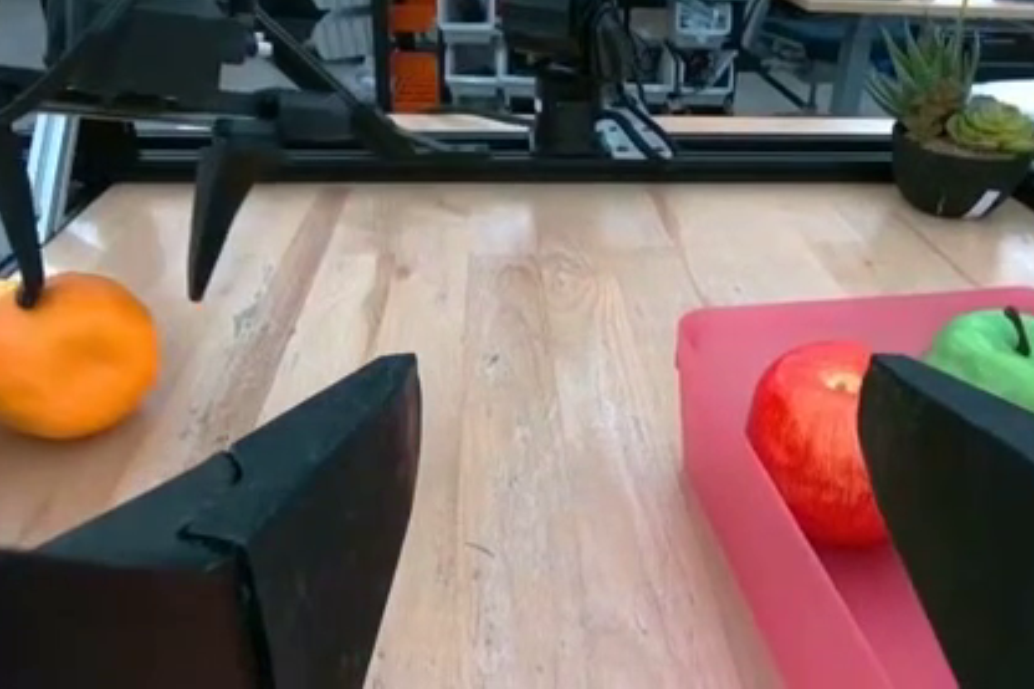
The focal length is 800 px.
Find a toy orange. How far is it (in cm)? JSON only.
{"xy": [60, 356], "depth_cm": 33.1}
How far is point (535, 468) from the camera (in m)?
0.354
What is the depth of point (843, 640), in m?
0.202
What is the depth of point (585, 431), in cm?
37.8
